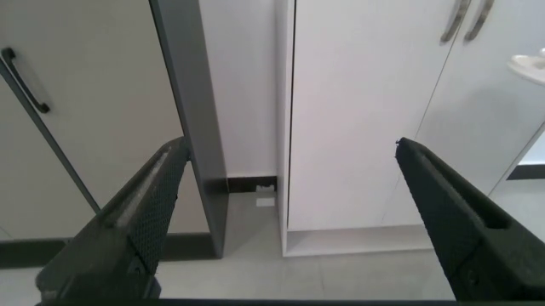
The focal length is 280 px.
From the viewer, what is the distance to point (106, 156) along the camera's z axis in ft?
1.772

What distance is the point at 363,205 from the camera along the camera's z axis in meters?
0.677

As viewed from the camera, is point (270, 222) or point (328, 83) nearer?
point (328, 83)

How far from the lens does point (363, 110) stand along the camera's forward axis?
1.651 feet

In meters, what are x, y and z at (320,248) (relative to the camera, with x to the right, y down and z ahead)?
(0.147, 0.268, 0.821)

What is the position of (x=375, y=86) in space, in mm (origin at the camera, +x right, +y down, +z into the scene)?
(177, -120, 473)

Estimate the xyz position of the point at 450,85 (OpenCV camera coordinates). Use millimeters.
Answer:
(312, -124, 481)

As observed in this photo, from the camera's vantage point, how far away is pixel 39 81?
0.441 metres

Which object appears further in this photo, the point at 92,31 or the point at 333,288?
the point at 333,288

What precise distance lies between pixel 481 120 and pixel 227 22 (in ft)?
1.893

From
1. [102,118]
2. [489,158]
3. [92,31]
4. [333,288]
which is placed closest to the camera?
[92,31]

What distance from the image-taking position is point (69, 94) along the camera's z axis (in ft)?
1.496

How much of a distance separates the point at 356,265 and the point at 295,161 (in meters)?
0.437

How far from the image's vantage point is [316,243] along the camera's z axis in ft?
2.723

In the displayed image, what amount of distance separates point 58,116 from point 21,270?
62.0 cm

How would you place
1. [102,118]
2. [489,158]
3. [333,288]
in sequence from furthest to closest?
[333,288]
[489,158]
[102,118]

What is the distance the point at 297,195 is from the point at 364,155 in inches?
6.80

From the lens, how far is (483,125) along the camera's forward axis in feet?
1.778

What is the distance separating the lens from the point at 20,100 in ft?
1.507

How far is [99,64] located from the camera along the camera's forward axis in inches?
16.68

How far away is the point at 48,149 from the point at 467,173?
0.869 metres

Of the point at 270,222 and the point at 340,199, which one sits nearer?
the point at 340,199

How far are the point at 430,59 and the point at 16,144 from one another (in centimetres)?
74.3
